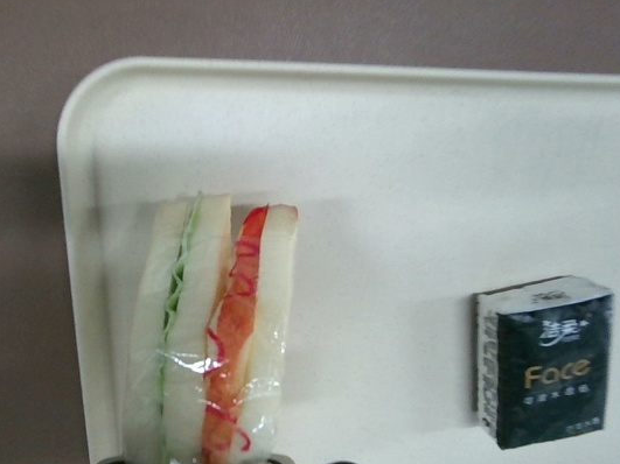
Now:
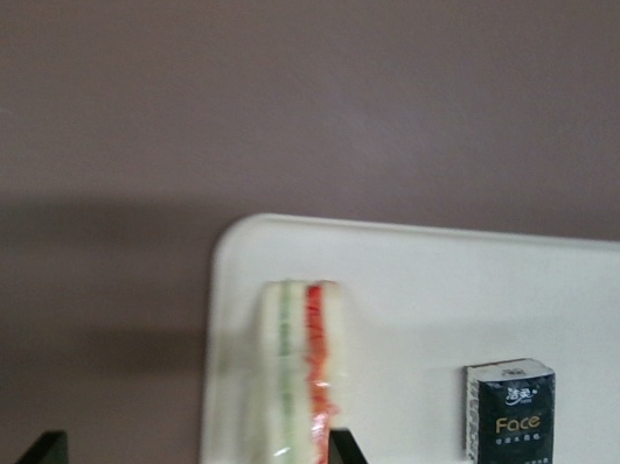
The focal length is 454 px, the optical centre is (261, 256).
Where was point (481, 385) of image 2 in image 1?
[502, 319]
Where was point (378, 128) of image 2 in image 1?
out of view
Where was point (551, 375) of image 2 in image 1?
[608, 297]
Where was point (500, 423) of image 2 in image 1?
[531, 374]
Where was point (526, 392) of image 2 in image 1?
[570, 325]
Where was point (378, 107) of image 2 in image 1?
out of view
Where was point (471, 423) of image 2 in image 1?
[485, 376]
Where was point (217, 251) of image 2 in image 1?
[64, 135]
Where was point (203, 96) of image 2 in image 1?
out of view
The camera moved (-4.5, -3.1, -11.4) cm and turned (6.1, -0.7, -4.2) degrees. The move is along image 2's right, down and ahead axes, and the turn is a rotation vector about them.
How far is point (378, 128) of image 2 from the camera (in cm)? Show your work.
Same point in image 1: out of view, so can't triangulate
Estimated depth ≈ 29.7 cm
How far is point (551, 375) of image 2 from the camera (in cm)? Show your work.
Same point in image 1: (608, 297)
Lens distortion: small
Corrected for the turn = (608, 297) rotated by (-6.1, 0.7, 4.2) degrees = (618, 373)
Shift in x = 618 − 551 = 67 px
Pixels from centre = 618 − 261 = 357 px
Depth = (focal length × move right − pixels from centre × move ahead) ÷ shift = (454 × (-4.5) − 357 × (-11.4)) ÷ 67 = (-2043 − (-4069.8)) ÷ 67 = 2026.8 ÷ 67 = 30.3 cm
